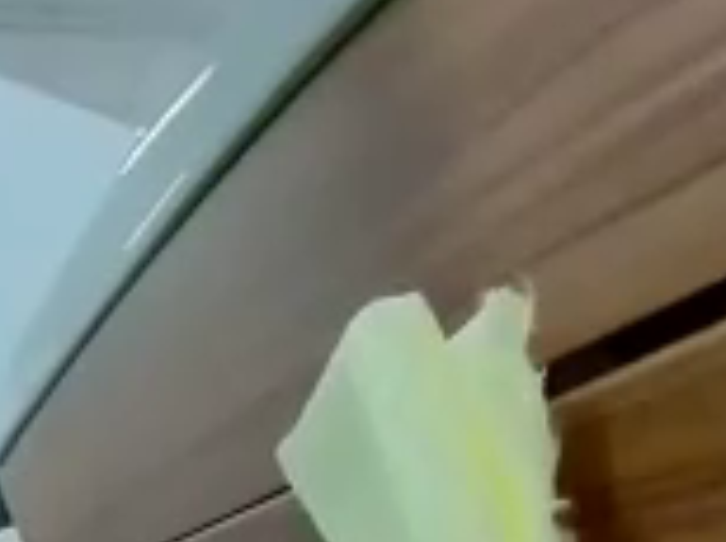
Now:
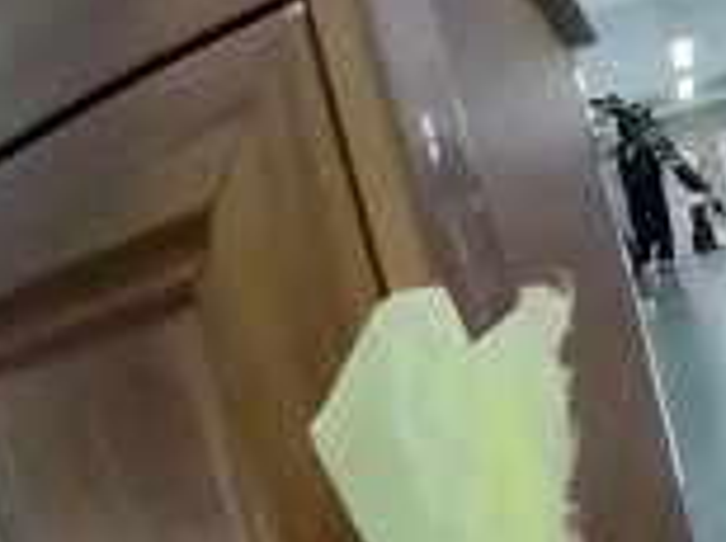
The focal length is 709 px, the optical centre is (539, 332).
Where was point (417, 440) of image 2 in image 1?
moved
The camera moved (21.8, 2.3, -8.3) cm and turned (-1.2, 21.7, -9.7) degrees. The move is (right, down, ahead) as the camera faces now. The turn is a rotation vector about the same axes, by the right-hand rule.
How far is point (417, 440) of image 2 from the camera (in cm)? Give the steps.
Same point in image 1: it moved, so can't triangulate
Estimated depth ≈ 9.9 cm
